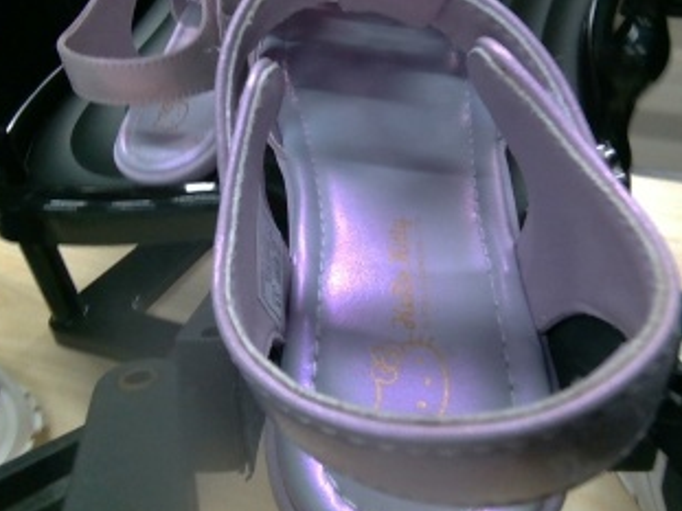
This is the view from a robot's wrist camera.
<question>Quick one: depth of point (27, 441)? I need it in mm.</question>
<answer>217 mm</answer>
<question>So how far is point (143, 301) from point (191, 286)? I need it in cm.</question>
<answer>3.0 cm</answer>
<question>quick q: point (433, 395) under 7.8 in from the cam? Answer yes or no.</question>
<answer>yes</answer>
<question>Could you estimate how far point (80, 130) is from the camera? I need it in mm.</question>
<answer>240 mm</answer>
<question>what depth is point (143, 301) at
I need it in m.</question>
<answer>0.294 m</answer>
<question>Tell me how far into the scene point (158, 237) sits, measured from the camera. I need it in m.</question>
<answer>0.196 m</answer>
